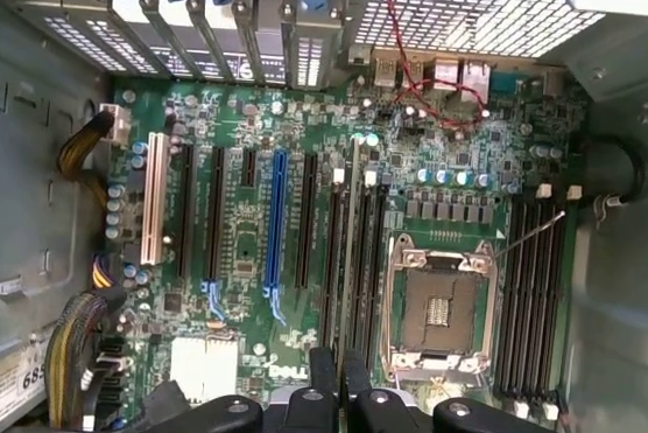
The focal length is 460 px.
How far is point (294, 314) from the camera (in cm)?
31.3
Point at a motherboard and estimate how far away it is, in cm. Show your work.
Position in the image: (283, 224)
Edges: (106, 248), (571, 241)
Apparent span = √((571 - 106)² + (248 - 241)²) = 465 px
True span ≈ 31.7 cm
Depth = focal length × true span / apparent span = 460 × 31.7 / 465 = 31.4 cm
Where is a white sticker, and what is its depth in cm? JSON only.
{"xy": [12, 379], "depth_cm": 23.1}
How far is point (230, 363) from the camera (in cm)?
30.8
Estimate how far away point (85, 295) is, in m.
0.238
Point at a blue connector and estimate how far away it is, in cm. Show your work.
Position in the image: (270, 288)
Edges: (274, 316), (276, 151)
Apparent span = √((276 - 274)² + (316 - 151)²) = 165 px
True span ≈ 10.7 cm
Depth = focal length × true span / apparent span = 460 × 10.7 / 165 = 29.8 cm
